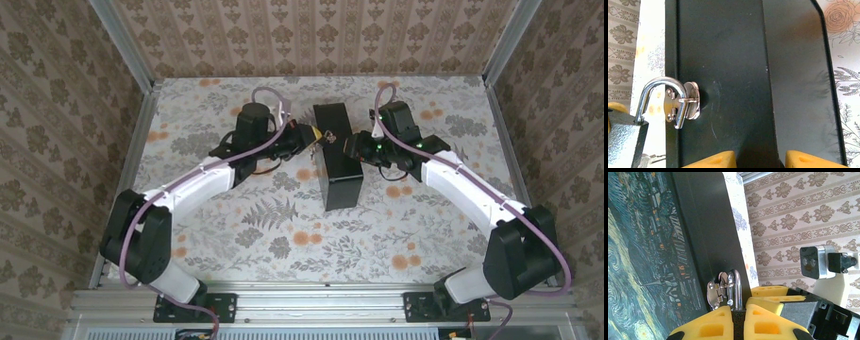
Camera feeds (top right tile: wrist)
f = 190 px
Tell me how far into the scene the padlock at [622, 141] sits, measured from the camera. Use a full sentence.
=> The padlock at [622, 141] sits 10.1cm from the camera.
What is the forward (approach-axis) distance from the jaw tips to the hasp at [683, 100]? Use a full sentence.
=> To be level with the hasp at [683, 100], the gripper must still advance 2.3cm.
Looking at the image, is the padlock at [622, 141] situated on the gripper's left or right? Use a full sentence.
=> Compared with the jaws, the padlock at [622, 141] is off to the left.
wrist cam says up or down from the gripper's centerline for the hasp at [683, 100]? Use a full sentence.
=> In the camera picture, the vertical way to aim at the hasp at [683, 100] is up.
